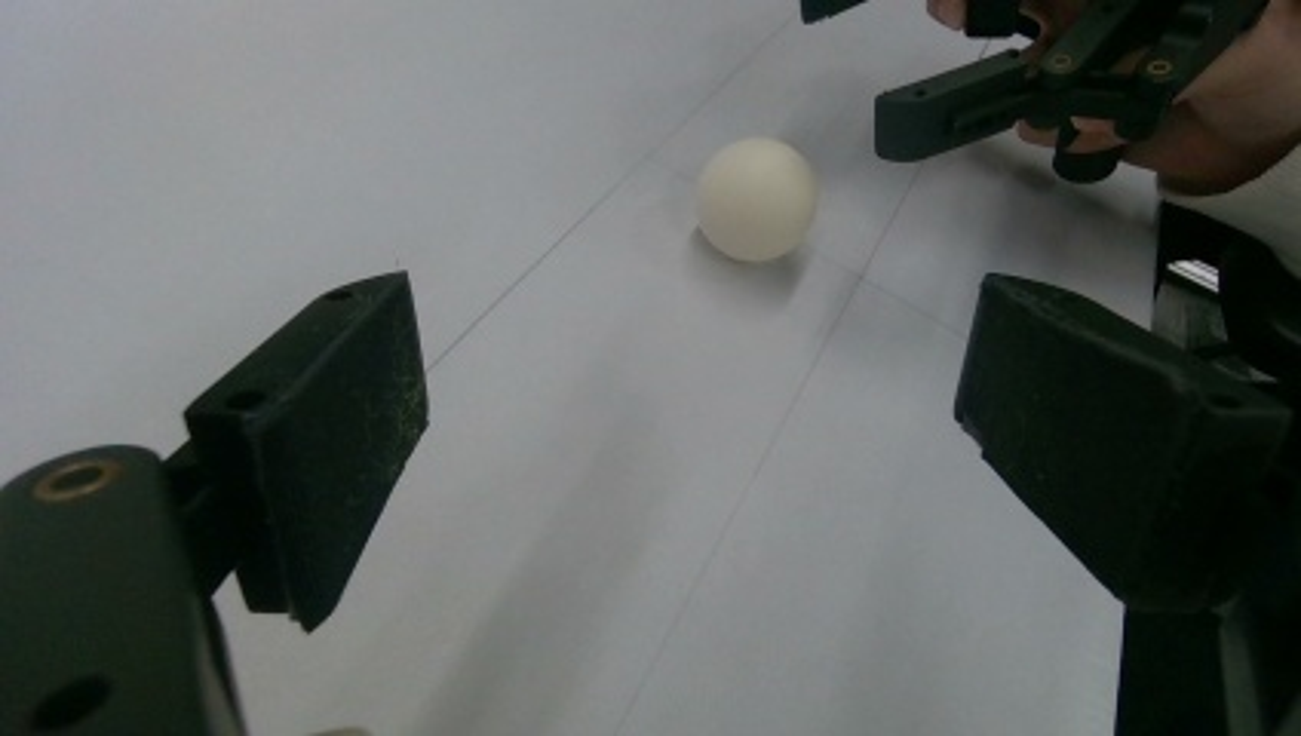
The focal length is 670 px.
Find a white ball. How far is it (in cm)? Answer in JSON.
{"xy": [756, 191], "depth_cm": 20.5}
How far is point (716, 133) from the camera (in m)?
0.275
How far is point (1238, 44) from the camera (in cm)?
20.5
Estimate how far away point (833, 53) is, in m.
0.333
